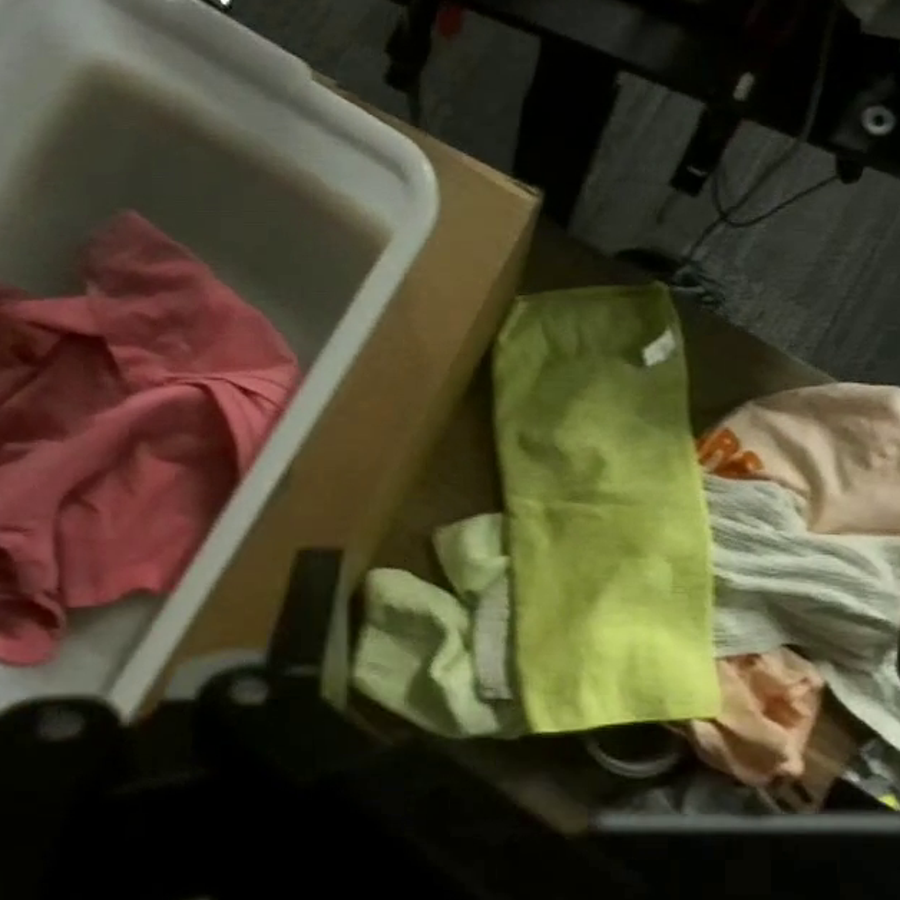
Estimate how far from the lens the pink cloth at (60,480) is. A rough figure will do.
54 cm
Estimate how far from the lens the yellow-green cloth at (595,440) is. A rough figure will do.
86 cm
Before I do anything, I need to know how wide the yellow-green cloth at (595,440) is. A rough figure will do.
16 cm
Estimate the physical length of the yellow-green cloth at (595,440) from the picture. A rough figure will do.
35 cm
